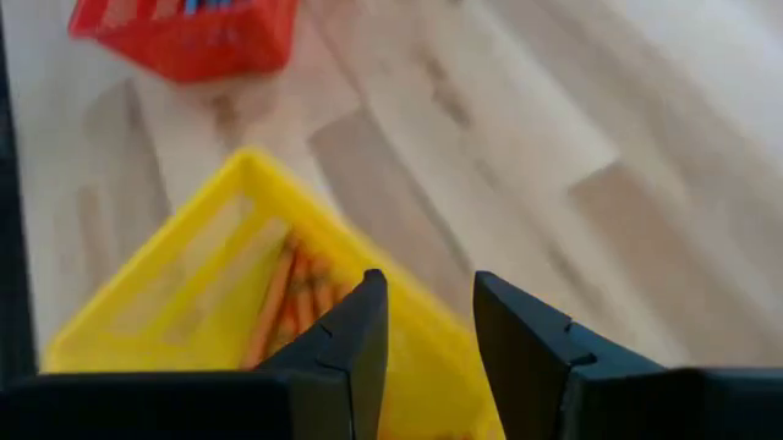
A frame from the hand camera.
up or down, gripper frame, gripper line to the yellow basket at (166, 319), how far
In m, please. Down: 0.047 metres.
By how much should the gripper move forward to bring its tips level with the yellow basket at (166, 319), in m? 0.053 metres.
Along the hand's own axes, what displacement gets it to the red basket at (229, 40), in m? Left: 0.105 metres / up: 0.072 metres / forward: 0.142 metres.
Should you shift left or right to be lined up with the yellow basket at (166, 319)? Left.
